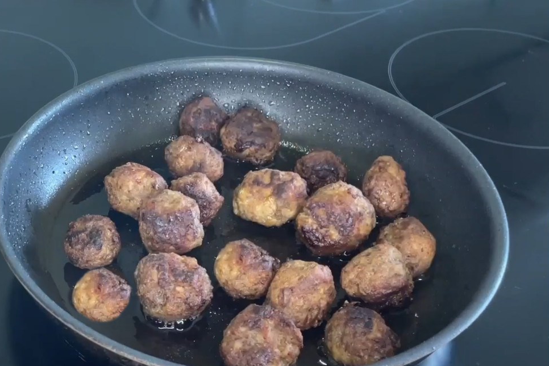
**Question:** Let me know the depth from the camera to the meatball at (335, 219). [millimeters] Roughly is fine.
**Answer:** 498 millimeters

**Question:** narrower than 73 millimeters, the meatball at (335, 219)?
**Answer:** yep

